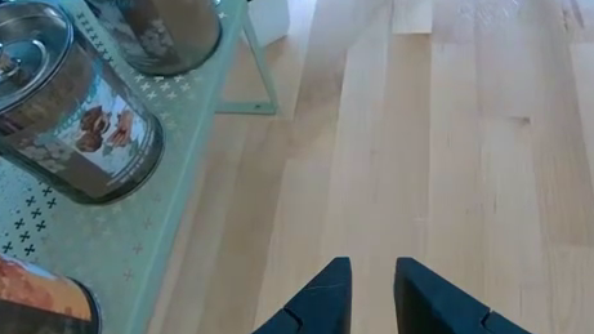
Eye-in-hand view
distance left right from fingers to the orange label @ [17, 281]?
A) left by 0.15 metres B) right by 0.15 metres
-> A
Advance the TCP 0.15 metres along its approach direction: would it remain short of the orange label @ [17, 281]?
A) Yes B) No
-> B
